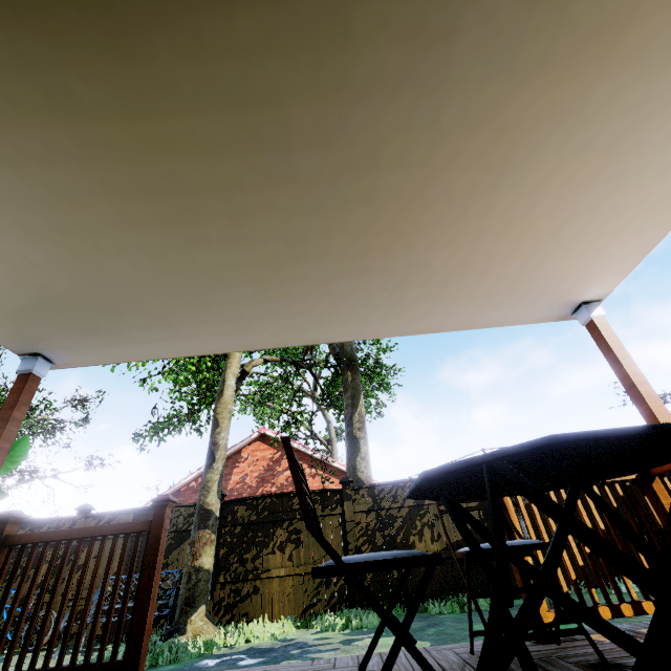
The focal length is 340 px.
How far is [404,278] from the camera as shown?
292cm

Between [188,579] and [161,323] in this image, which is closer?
[161,323]

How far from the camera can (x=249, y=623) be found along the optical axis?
634 cm

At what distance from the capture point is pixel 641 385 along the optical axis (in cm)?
297

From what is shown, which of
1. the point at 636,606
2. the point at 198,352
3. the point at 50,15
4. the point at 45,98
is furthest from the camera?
the point at 198,352

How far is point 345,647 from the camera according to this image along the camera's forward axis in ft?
14.0

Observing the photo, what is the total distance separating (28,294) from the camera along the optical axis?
105 inches

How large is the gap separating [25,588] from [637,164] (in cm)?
1163

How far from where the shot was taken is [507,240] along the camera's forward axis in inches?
105

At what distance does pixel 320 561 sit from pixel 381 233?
23.6 ft

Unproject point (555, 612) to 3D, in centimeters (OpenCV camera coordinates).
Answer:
(124, 157, 190)

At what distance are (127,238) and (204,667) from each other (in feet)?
16.3

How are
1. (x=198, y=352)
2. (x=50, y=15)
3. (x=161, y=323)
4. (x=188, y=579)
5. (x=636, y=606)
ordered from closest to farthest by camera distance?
(x=50, y=15) → (x=636, y=606) → (x=161, y=323) → (x=198, y=352) → (x=188, y=579)

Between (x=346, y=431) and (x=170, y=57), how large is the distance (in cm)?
1159

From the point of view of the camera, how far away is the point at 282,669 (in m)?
2.03

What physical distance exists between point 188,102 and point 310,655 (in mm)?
5579

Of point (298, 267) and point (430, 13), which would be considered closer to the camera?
point (430, 13)

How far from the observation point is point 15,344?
10.5 ft

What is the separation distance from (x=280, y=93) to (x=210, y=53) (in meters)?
0.35

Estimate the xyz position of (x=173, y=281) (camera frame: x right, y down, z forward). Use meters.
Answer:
(-1.31, -0.44, 2.71)

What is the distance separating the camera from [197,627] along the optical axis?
5.27m

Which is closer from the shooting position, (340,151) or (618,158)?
(340,151)

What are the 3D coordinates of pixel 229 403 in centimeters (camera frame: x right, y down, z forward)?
(-236, 150, 743)
